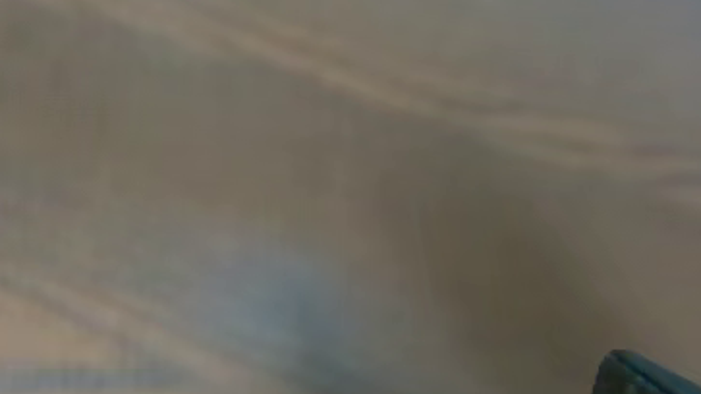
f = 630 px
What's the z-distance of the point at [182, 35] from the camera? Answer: 35.5 cm
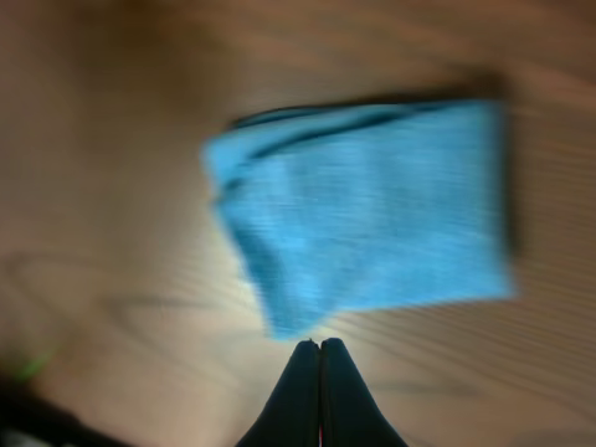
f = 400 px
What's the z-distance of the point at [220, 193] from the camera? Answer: 25.6 cm
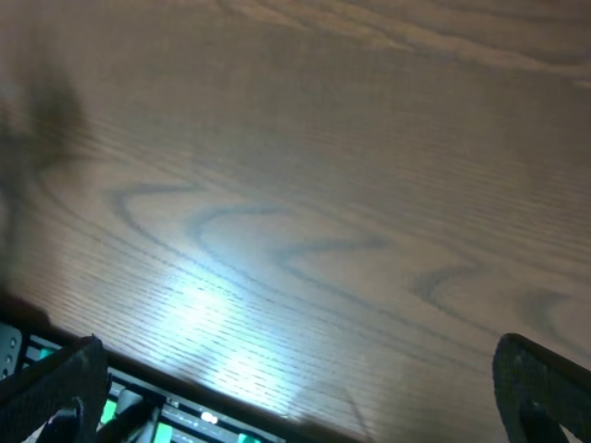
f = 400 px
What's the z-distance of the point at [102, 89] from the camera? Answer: 43.7 cm
